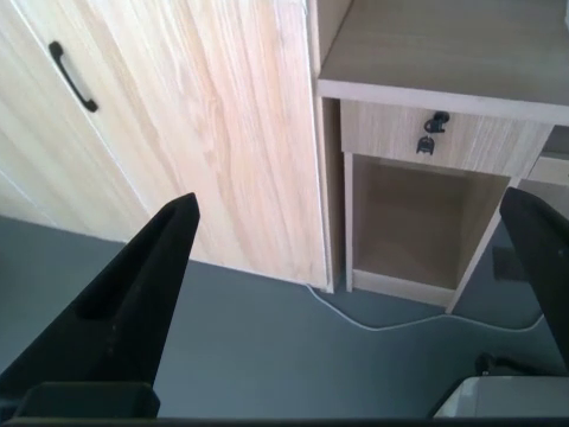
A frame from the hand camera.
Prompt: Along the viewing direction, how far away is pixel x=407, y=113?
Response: The camera is 555 millimeters from pixel x=407, y=113.

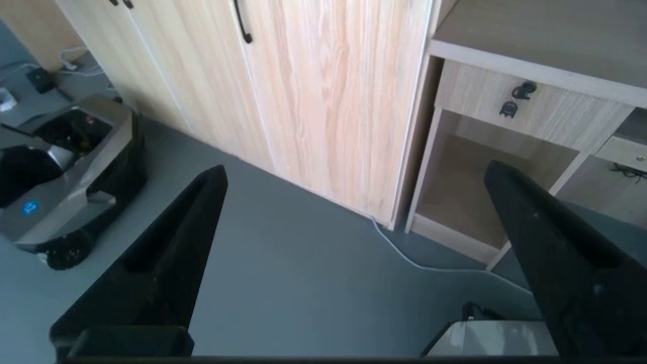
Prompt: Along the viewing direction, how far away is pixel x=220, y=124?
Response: The camera is 1106 millimeters from pixel x=220, y=124.

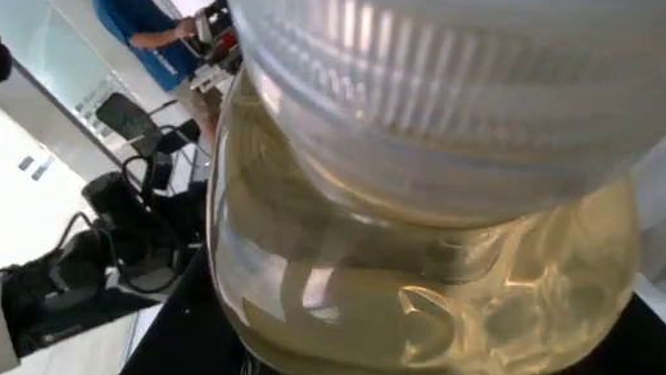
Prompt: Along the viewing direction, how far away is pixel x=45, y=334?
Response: The camera is 476 millimeters from pixel x=45, y=334.

